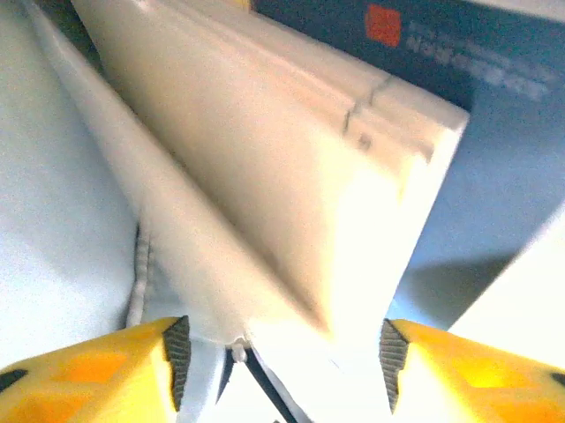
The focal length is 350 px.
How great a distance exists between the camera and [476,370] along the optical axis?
7.1 centimetres

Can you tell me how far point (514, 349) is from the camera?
13.6cm

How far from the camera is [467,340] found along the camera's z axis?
0.251 ft

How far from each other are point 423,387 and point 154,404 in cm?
5.5

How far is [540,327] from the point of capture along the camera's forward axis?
0.407 feet

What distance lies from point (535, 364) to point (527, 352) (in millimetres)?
83

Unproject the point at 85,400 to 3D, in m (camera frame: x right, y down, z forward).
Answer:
(-0.033, 0.032, 0.057)

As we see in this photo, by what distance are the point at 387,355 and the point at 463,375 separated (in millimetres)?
23

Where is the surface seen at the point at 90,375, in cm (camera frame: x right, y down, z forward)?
(-4.0, 3.5, 7.2)

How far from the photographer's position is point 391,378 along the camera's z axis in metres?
0.087

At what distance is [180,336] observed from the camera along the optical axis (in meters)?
0.088

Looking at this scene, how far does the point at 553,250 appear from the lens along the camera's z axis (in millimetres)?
110

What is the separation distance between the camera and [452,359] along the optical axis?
70mm

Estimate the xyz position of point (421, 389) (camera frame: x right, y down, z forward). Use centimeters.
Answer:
(2.9, 3.6, 7.0)

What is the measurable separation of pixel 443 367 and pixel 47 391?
0.072 metres

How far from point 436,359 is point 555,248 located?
72mm

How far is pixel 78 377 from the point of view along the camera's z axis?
0.069 metres
